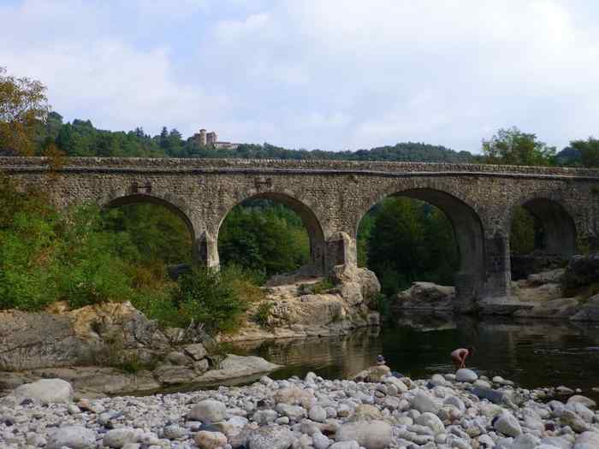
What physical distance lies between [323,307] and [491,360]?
8486 mm

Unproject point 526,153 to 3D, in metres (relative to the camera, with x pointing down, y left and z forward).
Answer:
(-4.78, -15.29, 43.97)

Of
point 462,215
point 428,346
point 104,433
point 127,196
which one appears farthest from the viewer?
point 462,215

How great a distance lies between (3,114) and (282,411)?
16587 mm

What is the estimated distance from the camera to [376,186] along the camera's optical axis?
91.6ft

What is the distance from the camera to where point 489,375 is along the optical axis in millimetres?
14242

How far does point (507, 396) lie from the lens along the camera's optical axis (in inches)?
448

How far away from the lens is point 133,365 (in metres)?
13.7

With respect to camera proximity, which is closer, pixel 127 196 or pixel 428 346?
pixel 428 346

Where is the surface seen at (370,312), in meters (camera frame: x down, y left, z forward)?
(3.53, -2.86, 26.14)

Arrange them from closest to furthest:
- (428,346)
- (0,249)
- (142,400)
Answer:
1. (142,400)
2. (0,249)
3. (428,346)

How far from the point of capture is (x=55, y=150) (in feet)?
77.1

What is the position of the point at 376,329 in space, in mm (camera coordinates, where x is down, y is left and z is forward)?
(3961, -2882, 24594)

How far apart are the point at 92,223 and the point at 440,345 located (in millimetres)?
11560

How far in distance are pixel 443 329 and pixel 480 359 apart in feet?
25.4

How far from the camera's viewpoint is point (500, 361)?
16203 millimetres

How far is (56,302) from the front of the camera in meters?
15.1

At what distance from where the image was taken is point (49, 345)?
13.3 m

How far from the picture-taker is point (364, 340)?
21250 mm

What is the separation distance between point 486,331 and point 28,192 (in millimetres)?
16522

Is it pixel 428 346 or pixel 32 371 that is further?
pixel 428 346

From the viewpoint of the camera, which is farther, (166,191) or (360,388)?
(166,191)

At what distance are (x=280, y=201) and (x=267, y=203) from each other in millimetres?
50237
